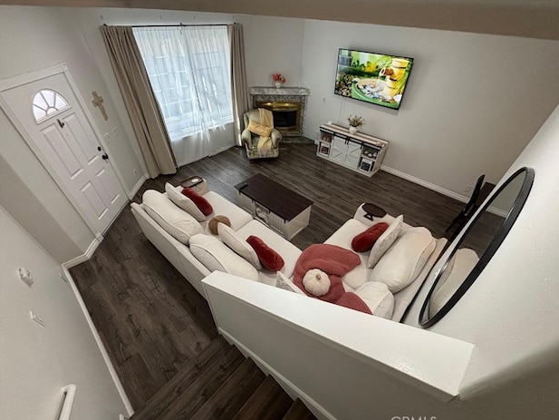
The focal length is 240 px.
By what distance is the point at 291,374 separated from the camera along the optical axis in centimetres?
140

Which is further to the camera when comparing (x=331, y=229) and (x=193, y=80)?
(x=193, y=80)

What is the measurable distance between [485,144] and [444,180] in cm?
73

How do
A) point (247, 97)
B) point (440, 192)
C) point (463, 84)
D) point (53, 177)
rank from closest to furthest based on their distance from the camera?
point (53, 177), point (463, 84), point (440, 192), point (247, 97)

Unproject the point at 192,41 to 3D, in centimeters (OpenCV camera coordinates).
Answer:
(-137, -266, 386)

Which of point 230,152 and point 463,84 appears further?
point 230,152

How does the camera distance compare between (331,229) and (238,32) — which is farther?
(238,32)

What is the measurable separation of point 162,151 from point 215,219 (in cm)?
219

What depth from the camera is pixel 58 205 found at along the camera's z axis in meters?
2.63

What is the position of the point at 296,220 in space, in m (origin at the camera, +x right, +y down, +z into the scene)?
(0.23, 0.14, 3.12)

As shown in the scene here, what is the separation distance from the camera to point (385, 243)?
2170mm

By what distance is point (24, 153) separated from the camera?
2291 millimetres

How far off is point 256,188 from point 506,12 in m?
3.15

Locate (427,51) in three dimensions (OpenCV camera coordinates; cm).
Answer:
(208, -222, 336)

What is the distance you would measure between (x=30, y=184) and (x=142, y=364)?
198 centimetres

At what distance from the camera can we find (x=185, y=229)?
7.70 feet

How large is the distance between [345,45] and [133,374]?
521cm

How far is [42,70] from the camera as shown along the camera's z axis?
243cm

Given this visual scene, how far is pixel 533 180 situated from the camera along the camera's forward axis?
1.03 m

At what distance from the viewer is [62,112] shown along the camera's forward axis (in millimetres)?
2693

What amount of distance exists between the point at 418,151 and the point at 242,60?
3.50 m

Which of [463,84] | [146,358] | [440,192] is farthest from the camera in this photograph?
[440,192]

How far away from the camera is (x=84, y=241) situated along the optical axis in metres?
2.96
